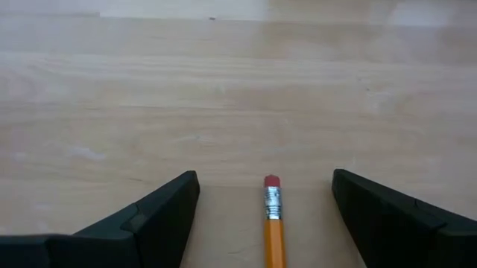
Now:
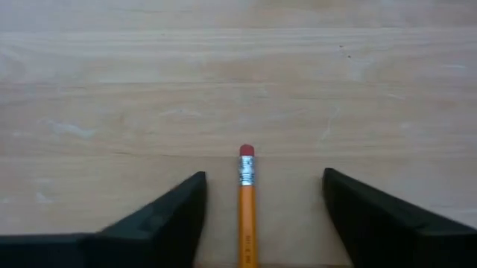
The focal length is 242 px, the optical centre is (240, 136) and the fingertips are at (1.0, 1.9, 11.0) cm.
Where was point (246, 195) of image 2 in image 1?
[274, 229]
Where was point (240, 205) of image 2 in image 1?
[268, 239]
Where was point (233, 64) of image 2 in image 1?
[251, 92]
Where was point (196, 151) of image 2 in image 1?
[214, 179]
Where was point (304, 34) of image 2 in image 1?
[321, 66]
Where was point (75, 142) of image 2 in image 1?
[86, 166]
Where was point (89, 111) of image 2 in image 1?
[102, 134]
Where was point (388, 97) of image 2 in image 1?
[410, 131]
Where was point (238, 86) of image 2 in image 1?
[257, 114]
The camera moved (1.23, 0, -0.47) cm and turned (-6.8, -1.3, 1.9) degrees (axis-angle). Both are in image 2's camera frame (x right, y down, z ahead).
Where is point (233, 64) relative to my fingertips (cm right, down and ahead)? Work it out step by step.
Same point in image 1: (251, 92)
Lens distortion: small
Without the rotation = (251, 92) rotated by (6.8, 1.3, -1.9) degrees = (255, 61)
Shift in x = 255 − 233 = 22 px
Pixels from centre = 255 − 240 = 15 px
Depth = (focal length × move right − pixels from centre × move ahead) ÷ shift = (242 × 1.23 − 15 × (-0.47)) ÷ 22 = (297.66 − (-7.05)) ÷ 22 = 304.71 ÷ 22 = 13.9 cm
Right of the camera = (x − centre x) × depth ÷ focal length = (233 − 240) × 13.9 ÷ 242 = -0.4 cm
Down from the camera = (y − centre y) × depth ÷ focal length = (64 − 136) × 13.9 ÷ 242 = -4.1 cm
Offset = (right, down, depth) − fingertips = (-0.4, -4.1, 13.9) − (1.0, 1.9, 11.0) = (-1.4, -6.0, 2.9) cm
Between the fingers? no
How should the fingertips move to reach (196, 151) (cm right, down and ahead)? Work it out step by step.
Same point in image 1: (214, 179)
Lens distortion: small
Without the rotation = (214, 179) rotated by (6.8, 1.3, -1.9) degrees = (221, 151)
Shift in x = 221 − 196 = 25 px
Pixels from centre = 221 − 240 = -19 px
Depth = (focal length × move right − pixels from centre × move ahead) ÷ shift = (242 × 1.23 − (-19) × (-0.47)) ÷ 25 = (297.66 − 8.93) ÷ 25 = 288.73 ÷ 25 = 11.5 cm
Right of the camera = (x − centre x) × depth ÷ focal length = (196 − 240) × 11.5 ÷ 242 = -2.1 cm
Down from the camera = (y − centre y) × depth ÷ focal length = (151 − 136) × 11.5 ÷ 242 = 0.7 cm
Offset = (right, down, depth) − fingertips = (-2.1, 0.7, 11.5) − (1.0, 1.9, 11.0) = (-3.1, -1.2, 0.5) cm
Between the fingers? maybe
